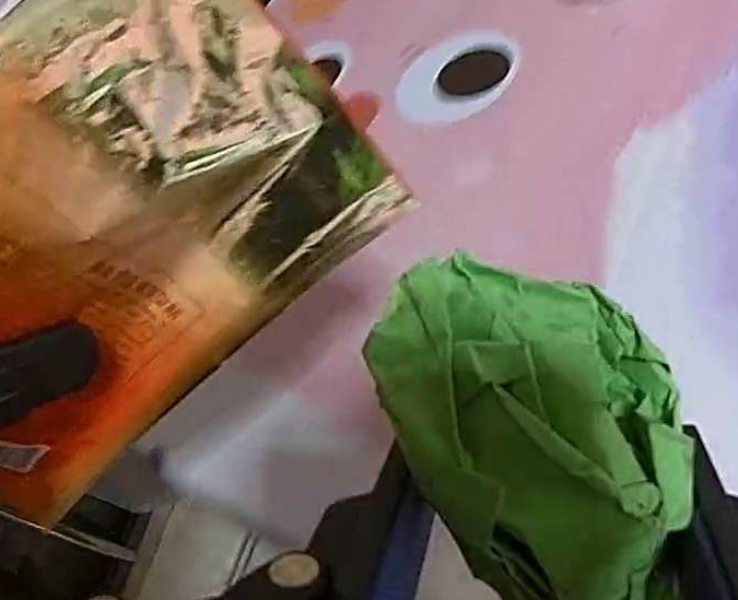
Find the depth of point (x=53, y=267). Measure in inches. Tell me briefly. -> 5.8in.
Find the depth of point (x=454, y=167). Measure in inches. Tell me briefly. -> 11.6in.
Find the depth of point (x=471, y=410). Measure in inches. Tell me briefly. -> 3.8in.
